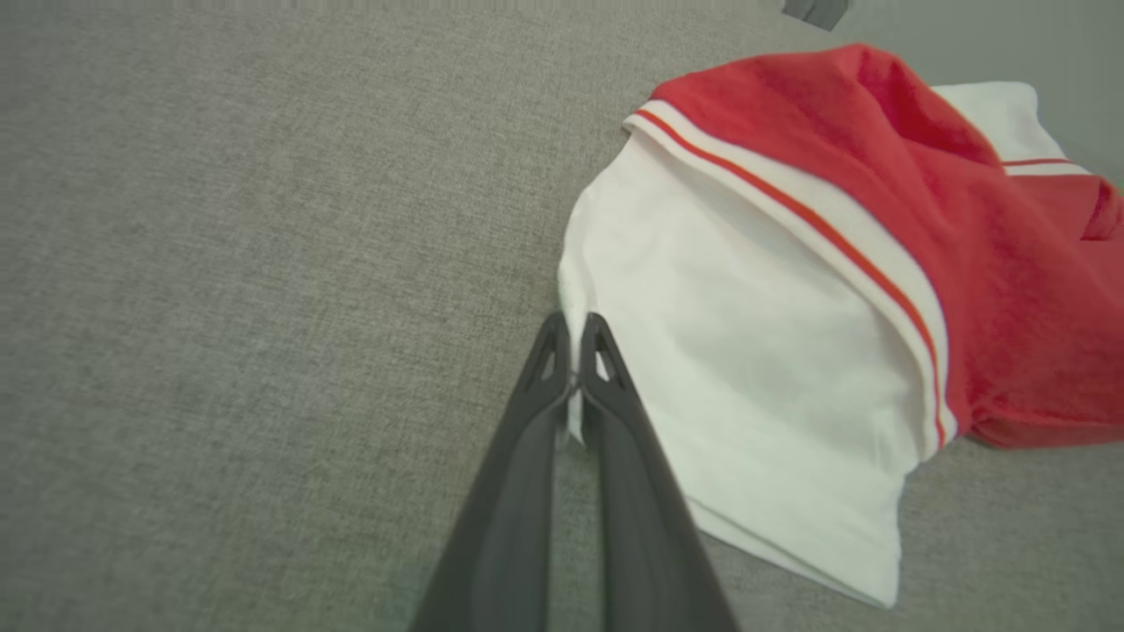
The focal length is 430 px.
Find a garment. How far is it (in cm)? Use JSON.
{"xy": [845, 251], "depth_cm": 12.2}
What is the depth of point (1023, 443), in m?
0.133
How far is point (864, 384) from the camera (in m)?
0.121
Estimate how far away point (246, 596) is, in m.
0.088
